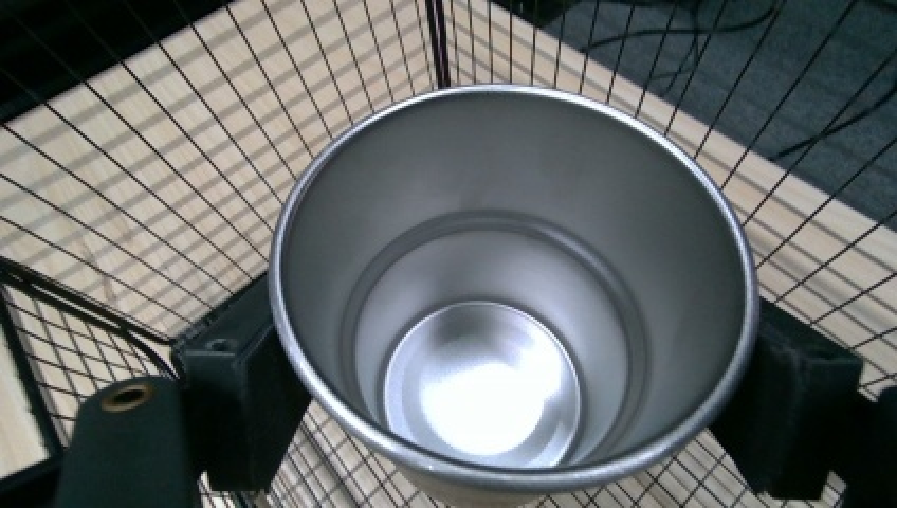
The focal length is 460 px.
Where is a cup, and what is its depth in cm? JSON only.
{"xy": [508, 307], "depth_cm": 13.1}
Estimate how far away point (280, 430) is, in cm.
7.5
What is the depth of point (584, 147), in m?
0.09
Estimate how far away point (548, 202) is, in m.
0.10
